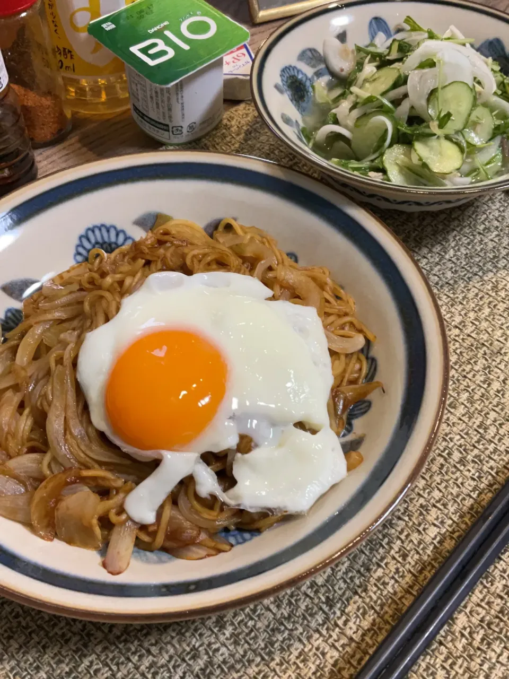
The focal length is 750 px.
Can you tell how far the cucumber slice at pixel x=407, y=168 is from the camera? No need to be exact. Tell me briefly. 35 centimetres.
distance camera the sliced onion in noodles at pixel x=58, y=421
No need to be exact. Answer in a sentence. It's about 28 centimetres away.
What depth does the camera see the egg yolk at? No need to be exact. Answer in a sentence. The egg yolk sits about 27 centimetres away.
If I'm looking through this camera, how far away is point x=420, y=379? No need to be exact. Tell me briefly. Maybe 27 centimetres.
